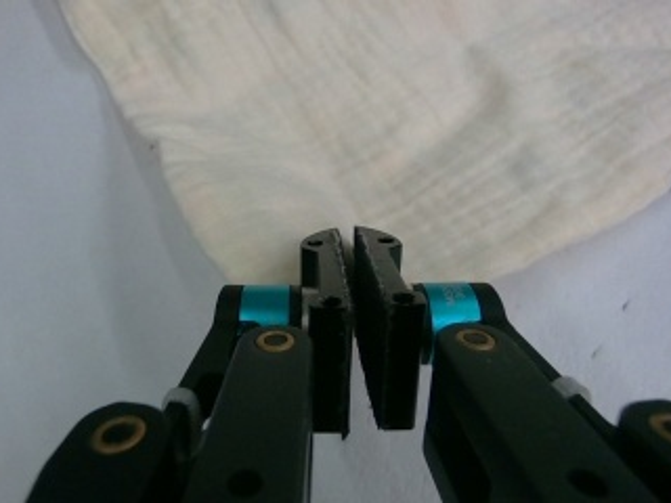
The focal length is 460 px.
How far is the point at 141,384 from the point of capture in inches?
5.08

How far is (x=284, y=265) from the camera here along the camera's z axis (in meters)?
0.137

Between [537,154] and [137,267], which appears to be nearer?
[137,267]

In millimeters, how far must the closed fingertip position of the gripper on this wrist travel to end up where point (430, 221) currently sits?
55

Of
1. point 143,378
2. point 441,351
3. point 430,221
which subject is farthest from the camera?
point 430,221

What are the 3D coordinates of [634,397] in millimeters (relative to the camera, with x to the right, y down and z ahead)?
(84, 41, 136)

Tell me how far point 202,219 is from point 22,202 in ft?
0.216

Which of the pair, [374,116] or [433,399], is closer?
[433,399]

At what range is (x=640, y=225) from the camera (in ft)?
0.521

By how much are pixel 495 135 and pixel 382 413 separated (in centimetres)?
12.4

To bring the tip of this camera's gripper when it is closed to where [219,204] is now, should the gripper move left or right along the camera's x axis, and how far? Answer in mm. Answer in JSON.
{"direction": "left", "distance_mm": 40}

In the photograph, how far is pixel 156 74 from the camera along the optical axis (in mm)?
176

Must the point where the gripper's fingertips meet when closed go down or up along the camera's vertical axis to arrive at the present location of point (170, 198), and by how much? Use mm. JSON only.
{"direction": "up", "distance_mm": 25}

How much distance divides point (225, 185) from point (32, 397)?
88mm

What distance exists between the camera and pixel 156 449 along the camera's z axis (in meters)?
0.050

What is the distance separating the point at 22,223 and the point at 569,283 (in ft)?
0.598

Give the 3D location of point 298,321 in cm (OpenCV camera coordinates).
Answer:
(-0.7, 1.3, 8.4)

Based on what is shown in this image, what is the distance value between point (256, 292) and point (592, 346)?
0.108m

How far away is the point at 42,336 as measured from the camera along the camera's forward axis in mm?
134

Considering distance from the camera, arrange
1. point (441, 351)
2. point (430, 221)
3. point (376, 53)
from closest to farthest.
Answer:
point (441, 351)
point (430, 221)
point (376, 53)

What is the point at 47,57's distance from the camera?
179 mm

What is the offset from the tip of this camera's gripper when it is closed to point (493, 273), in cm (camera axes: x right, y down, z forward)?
(5.0, 0.1, 3.6)

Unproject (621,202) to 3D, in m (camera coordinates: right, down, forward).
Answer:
(0.097, -0.017, 0.162)

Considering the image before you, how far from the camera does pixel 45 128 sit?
164mm

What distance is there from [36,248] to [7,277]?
0.042 ft

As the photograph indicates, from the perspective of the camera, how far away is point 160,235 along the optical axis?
148 millimetres

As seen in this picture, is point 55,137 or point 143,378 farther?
point 55,137
